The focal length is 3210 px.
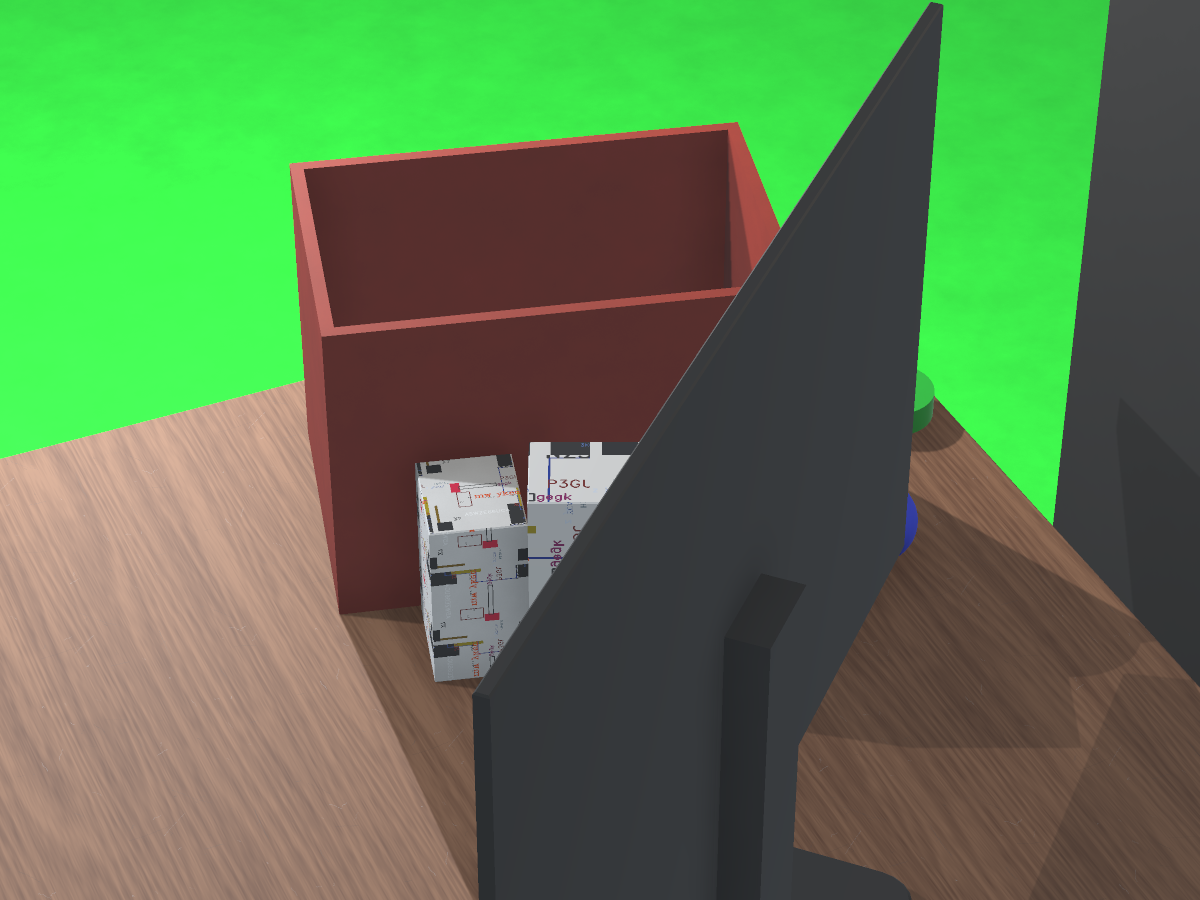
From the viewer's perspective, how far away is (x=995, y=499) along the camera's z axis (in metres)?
2.177

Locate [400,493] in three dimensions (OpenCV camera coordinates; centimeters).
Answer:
(-12.6, 2.7, 203.0)

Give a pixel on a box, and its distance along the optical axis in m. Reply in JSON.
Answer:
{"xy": [470, 561], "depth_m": 1.973}

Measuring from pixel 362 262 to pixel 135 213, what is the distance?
4.941ft

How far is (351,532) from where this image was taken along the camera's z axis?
2.042 m

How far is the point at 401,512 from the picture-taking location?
2039 millimetres

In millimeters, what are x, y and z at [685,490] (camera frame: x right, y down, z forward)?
(40, 19, 1509)

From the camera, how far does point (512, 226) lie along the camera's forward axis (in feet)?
7.069

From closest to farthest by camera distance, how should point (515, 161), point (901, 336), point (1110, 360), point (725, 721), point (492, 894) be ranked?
point (492, 894) < point (725, 721) < point (901, 336) < point (515, 161) < point (1110, 360)

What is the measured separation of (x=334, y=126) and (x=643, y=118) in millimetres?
362

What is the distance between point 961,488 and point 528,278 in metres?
0.327

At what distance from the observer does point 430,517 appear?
6.459 ft

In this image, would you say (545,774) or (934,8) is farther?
(934,8)

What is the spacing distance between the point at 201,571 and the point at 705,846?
21.18 inches

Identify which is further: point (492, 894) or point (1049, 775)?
point (1049, 775)

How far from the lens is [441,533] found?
1.957 m

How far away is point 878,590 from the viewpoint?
1958 mm

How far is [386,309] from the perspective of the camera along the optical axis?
2177 mm
